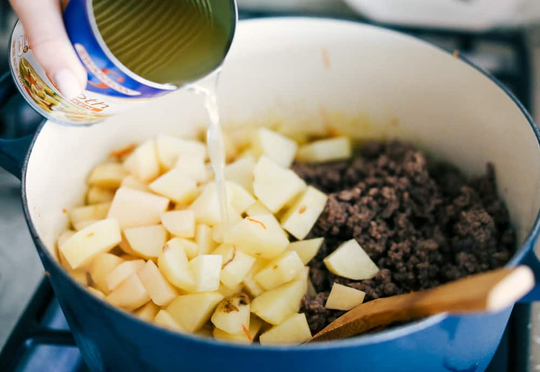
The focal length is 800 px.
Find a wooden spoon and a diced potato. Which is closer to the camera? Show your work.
Wooden spoon: at (435, 303), depth ≈ 33.0 cm
Diced potato: at (259, 236), depth ≈ 42.2 cm
Comparison: 33.0 < 42.2
Answer: wooden spoon
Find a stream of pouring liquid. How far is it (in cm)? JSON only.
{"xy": [215, 144], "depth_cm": 43.4}
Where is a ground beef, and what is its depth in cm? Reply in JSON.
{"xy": [404, 222], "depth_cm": 44.7}
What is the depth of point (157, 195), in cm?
45.7
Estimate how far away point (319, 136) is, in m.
0.534
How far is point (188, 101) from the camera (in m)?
0.499
